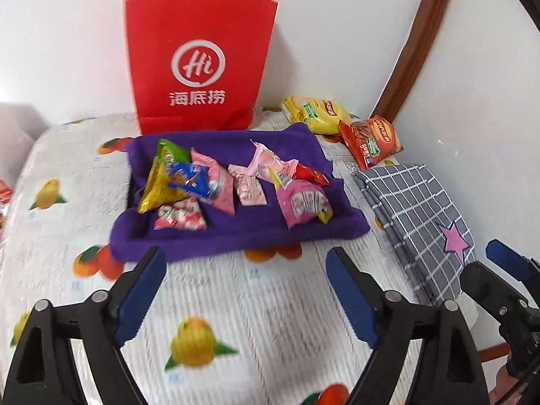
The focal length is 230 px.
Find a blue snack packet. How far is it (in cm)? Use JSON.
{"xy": [187, 176], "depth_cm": 28.5}
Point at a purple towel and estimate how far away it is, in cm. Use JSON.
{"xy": [246, 233], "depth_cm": 27.8}
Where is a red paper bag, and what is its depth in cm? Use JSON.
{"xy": [197, 47], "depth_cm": 29.4}
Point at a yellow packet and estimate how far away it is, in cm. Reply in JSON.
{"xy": [321, 116], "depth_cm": 48.1}
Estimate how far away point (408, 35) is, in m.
0.426
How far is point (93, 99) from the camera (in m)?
0.408
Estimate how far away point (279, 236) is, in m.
0.290
